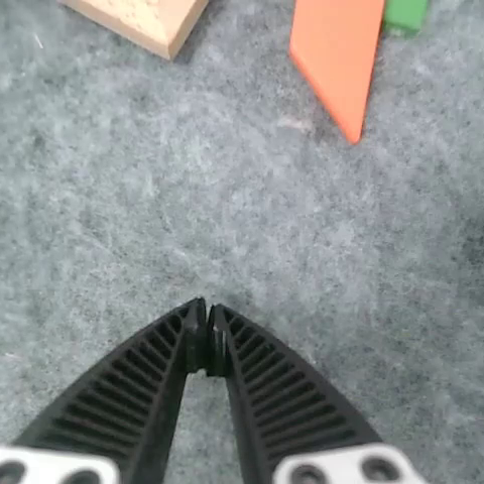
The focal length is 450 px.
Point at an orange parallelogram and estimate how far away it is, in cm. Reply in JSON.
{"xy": [339, 51], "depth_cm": 15.8}
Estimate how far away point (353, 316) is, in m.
0.159
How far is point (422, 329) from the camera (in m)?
0.160
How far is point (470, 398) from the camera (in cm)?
16.0
